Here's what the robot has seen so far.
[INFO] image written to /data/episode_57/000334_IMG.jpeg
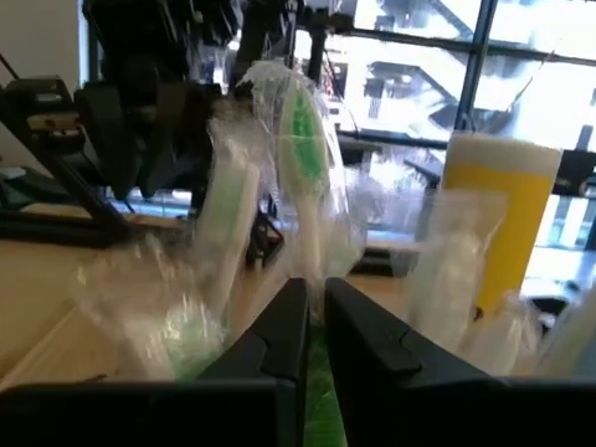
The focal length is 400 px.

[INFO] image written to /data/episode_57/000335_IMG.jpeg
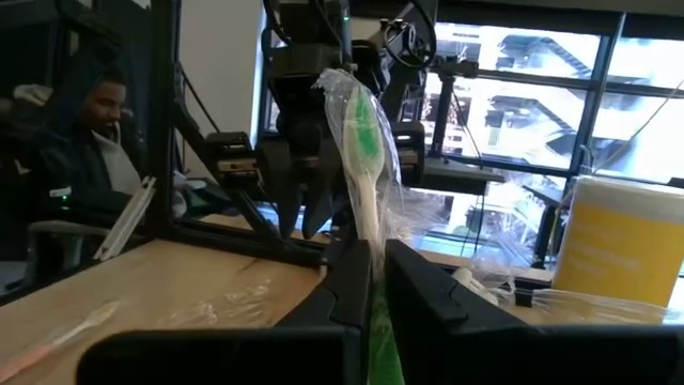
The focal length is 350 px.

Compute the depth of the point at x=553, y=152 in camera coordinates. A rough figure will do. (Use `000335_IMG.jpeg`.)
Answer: I'd say 303 cm.
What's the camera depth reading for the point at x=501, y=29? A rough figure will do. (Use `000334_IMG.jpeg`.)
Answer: Its depth is about 309 cm.
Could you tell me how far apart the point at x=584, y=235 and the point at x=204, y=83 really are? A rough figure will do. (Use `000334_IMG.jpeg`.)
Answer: The distance is about 380 cm.
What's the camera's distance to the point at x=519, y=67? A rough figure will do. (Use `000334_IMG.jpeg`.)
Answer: 316 cm.
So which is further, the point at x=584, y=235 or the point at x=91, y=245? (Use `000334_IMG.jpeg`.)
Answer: The point at x=584, y=235 is further.
